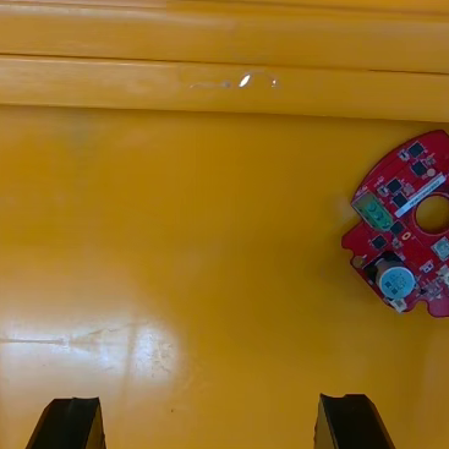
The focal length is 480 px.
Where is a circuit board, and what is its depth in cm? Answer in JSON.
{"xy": [437, 222], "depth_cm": 23.2}
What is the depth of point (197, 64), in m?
0.15
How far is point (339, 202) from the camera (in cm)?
23.3
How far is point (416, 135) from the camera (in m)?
0.22
